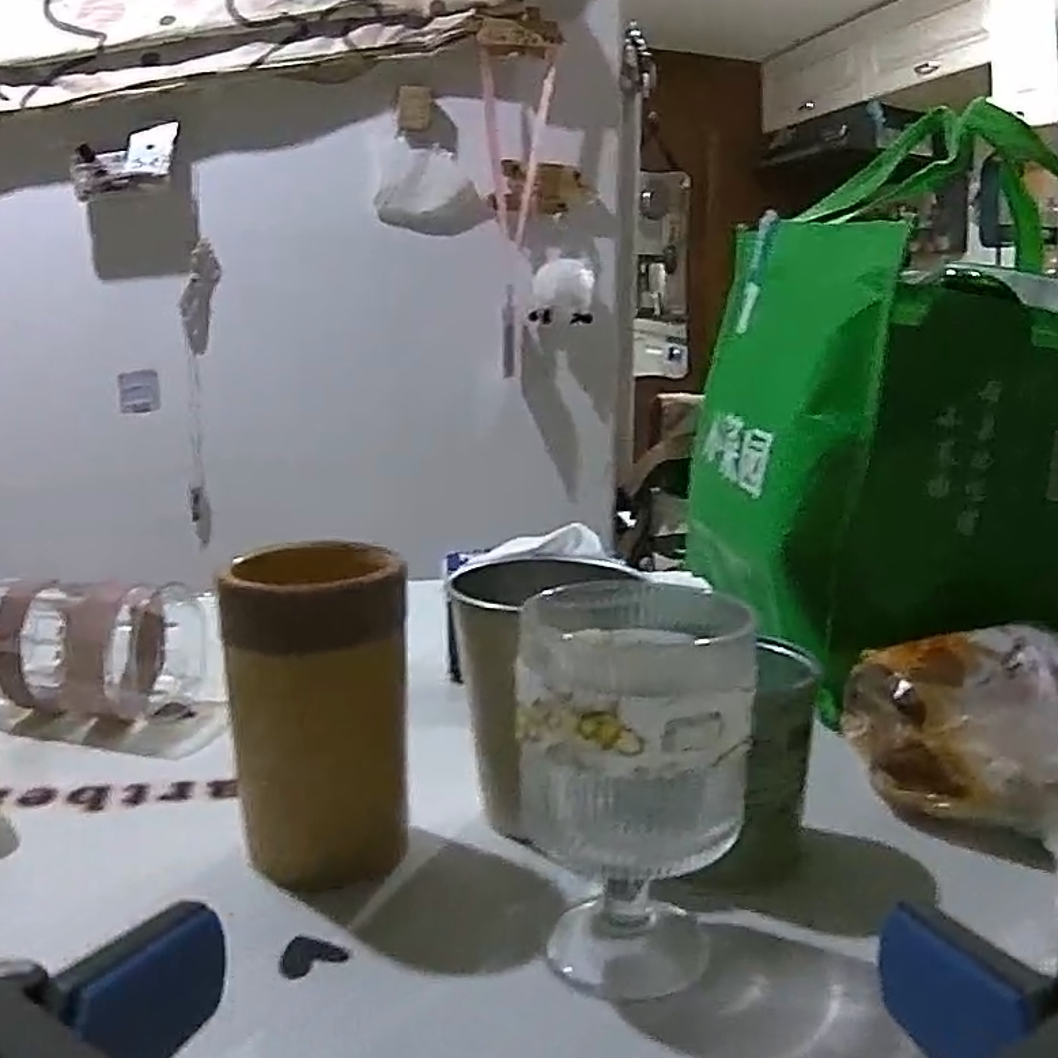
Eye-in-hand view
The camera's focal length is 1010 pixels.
Of the left or right border of the picture, which does the plastic food bag @ (1016, 730) sit nearer to?
Answer:
right
Which thirds line could the brown cylinder cup reach without crossing the centre of the frame: left or right?
Answer:
left
Dragging the brown cylinder cup to the left in the image: away from the centre or toward the centre?
Answer:
away from the centre
